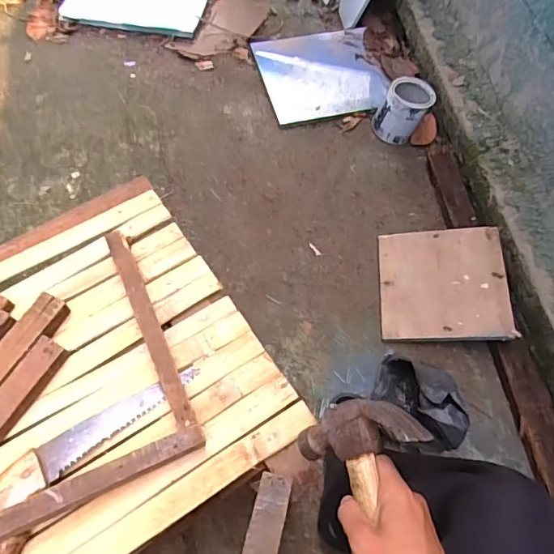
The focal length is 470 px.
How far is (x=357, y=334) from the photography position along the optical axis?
38.61 inches

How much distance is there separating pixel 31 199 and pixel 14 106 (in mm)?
315

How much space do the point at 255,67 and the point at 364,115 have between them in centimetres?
32.3

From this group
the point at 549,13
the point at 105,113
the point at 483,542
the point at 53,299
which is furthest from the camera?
the point at 105,113

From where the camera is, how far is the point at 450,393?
0.77m

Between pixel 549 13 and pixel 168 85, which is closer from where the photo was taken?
pixel 549 13

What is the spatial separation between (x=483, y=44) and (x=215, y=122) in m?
0.67

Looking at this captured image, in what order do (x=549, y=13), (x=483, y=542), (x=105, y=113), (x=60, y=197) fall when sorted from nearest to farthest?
(x=483, y=542), (x=549, y=13), (x=60, y=197), (x=105, y=113)

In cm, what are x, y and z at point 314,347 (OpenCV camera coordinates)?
(7.6, 14.2, 96.1)

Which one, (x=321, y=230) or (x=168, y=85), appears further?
(x=168, y=85)

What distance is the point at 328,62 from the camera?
4.219 ft

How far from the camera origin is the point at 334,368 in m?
0.94

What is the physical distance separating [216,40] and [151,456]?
3.929 feet

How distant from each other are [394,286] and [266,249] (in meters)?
0.29

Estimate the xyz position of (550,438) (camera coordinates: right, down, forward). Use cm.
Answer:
(51.0, 30.1, 88.3)

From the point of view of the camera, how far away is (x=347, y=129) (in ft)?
3.96

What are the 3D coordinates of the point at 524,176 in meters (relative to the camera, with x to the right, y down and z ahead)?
(0.526, -0.213, 1.005)

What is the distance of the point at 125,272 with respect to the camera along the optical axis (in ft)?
1.81

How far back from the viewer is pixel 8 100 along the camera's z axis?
1228 mm

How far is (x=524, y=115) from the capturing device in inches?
39.59

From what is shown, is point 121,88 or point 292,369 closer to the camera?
point 292,369

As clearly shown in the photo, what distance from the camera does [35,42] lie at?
1.32 m

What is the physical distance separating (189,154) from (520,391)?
0.90 metres
